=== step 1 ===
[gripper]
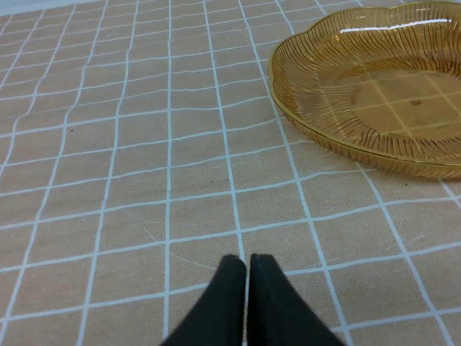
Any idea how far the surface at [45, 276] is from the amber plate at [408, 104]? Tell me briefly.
31 centimeters
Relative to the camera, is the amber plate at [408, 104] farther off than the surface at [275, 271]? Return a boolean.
True
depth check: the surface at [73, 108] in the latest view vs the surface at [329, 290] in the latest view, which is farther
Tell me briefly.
The surface at [73, 108] in the latest view is the farther one.
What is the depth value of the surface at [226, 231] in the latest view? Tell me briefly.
About 29 centimeters.
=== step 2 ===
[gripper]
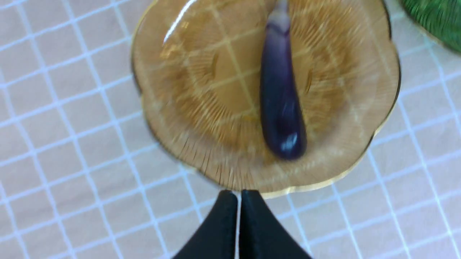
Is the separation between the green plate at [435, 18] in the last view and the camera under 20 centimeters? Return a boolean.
False
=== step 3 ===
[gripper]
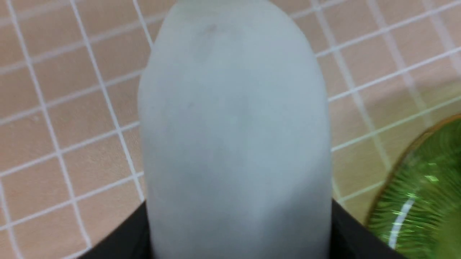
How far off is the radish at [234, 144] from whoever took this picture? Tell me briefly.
Maybe 9 centimeters.
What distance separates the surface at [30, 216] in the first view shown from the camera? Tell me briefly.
Around 33 centimeters.
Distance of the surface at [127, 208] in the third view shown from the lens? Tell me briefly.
About 24 centimeters from the camera.
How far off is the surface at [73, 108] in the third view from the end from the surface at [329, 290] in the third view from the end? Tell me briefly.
About 31 centimeters.
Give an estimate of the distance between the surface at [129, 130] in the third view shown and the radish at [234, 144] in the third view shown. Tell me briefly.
Estimated: 18 centimeters.
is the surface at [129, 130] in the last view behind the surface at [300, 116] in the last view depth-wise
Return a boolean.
True
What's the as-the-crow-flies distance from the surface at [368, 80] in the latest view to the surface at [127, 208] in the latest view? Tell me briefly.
I get 21 centimeters.
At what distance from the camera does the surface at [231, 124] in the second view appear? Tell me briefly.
I'd say 34 centimeters.
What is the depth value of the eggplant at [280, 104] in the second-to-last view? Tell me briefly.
Approximately 30 centimeters.
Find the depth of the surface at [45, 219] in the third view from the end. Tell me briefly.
About 32 centimeters.
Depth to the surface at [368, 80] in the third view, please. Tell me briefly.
It's about 26 centimeters away.
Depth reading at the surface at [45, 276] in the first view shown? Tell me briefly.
It's roughly 28 centimeters from the lens.
